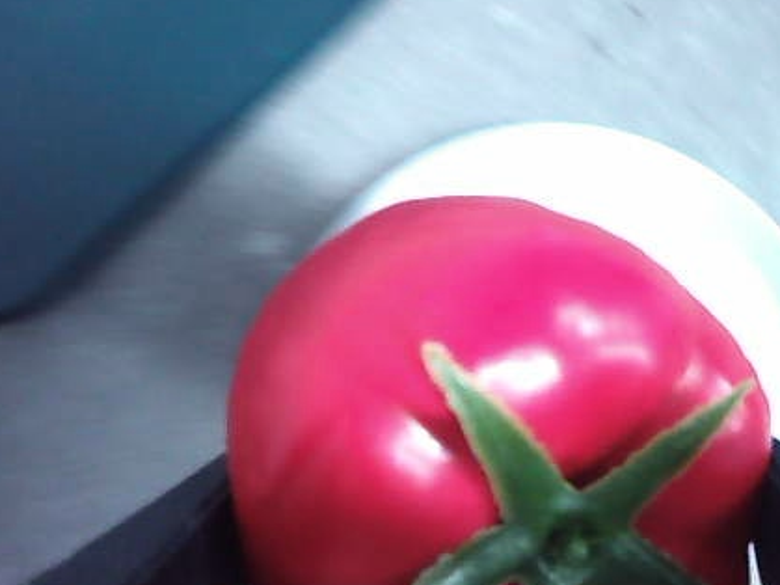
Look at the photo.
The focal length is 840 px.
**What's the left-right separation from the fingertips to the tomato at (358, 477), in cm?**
Left: 1.7 cm

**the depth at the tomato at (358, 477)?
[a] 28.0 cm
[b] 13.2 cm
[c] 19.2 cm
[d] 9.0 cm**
d

